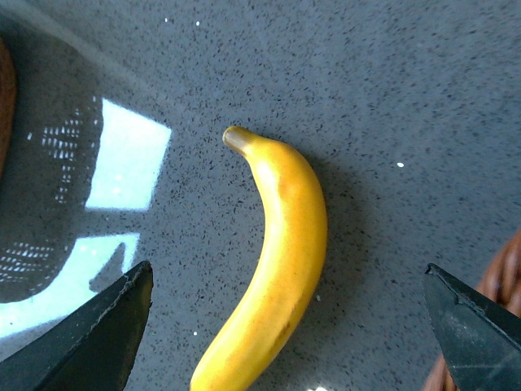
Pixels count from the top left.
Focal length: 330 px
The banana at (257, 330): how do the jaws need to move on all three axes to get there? left by 0.4 in, then down by 3.7 in, then forward by 2.0 in
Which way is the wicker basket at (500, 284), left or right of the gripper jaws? right
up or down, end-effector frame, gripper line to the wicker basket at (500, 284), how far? down by 1.3 in
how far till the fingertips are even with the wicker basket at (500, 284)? 1.1 in
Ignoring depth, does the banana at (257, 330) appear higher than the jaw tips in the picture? no
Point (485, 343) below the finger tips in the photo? yes
